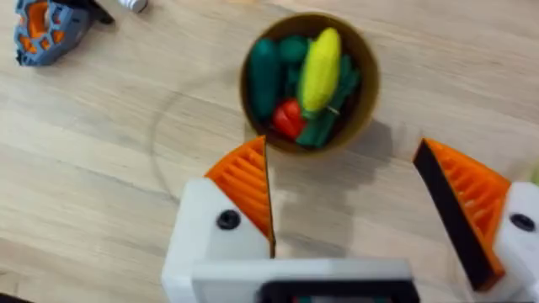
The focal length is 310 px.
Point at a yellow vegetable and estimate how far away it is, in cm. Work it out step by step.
Location: (318, 81)
Endpoints: (303, 69), (338, 77)
Apparent span = √((338 - 303)² + (77 - 69)²) = 36 px
Actual span ≈ 3.7 cm
Depth = focal length · actual span / apparent span = 310 · 3.7 / 36 = 31.9 cm
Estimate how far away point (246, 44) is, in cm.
41.5
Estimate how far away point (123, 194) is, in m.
0.422
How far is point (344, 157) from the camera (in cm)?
40.5
